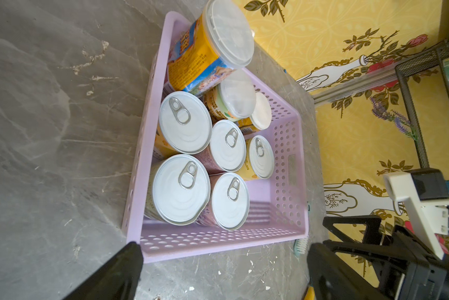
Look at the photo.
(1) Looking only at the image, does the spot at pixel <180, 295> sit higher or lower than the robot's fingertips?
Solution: In the image, the spot at pixel <180, 295> appears lower than the robot's fingertips.
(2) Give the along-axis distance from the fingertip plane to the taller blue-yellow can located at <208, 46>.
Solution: I'd say 133 millimeters.
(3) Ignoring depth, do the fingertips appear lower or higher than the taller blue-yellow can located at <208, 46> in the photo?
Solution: The fingertips are lower in the photo.
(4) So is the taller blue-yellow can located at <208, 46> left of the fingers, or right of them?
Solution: Going by the photo, left.
